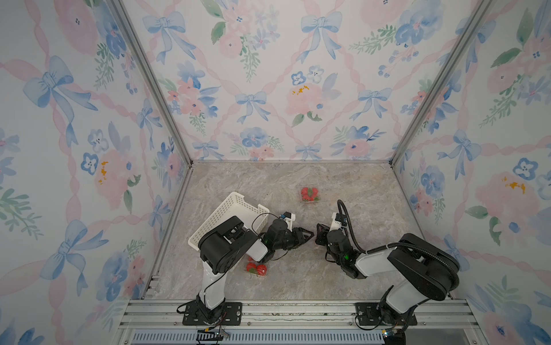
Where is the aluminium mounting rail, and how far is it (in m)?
(269, 323), 0.748 m
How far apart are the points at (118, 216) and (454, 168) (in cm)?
124.3
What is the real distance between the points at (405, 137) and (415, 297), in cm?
84.6
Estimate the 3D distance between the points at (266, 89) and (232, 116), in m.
0.216
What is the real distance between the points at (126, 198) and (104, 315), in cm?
37.2
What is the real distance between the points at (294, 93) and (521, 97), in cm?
73.2
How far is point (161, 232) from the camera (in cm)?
100.0
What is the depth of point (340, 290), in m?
0.812
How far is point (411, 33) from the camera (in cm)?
78.5
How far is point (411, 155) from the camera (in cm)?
112.2
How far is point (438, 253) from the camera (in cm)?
49.0
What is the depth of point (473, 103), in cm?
80.6
